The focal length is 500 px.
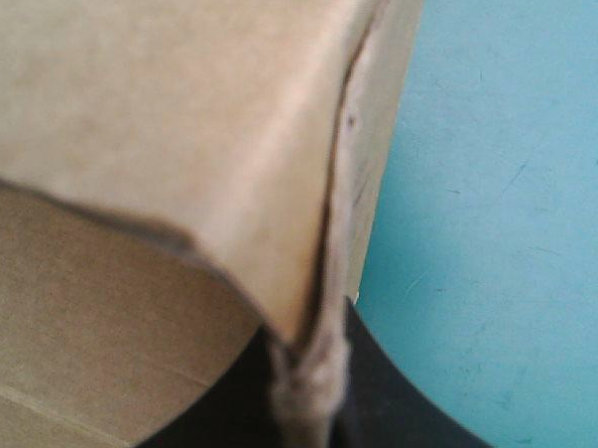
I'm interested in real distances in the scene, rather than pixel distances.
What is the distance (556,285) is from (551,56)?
12.0 centimetres

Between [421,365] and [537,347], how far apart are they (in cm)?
6.1

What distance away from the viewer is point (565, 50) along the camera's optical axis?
25.7cm

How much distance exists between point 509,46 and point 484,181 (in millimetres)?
73

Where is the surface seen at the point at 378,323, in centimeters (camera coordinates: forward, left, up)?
(28.3, -4.5, -5.6)

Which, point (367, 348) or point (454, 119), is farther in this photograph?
point (454, 119)

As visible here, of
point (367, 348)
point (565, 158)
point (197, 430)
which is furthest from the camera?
point (565, 158)

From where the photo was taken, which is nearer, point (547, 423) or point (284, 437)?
point (284, 437)

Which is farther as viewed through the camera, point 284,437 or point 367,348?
point 367,348

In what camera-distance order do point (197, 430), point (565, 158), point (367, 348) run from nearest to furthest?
point (197, 430) < point (367, 348) < point (565, 158)

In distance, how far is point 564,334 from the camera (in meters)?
0.263

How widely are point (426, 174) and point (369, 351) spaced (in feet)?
0.646

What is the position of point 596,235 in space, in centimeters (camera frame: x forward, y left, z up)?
(25.8, -15.4, -0.6)

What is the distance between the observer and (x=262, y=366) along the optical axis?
0.285ft

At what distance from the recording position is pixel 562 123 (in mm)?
259

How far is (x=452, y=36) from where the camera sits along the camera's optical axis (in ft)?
0.880

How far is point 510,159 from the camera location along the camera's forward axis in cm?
26.5

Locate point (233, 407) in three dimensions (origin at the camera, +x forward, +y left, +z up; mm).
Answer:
(74, 10, -27)

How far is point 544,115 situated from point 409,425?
0.238 m

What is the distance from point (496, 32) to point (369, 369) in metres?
0.238

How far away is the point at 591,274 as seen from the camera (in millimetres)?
259

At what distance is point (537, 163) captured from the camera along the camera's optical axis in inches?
10.33

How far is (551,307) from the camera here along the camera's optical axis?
264mm
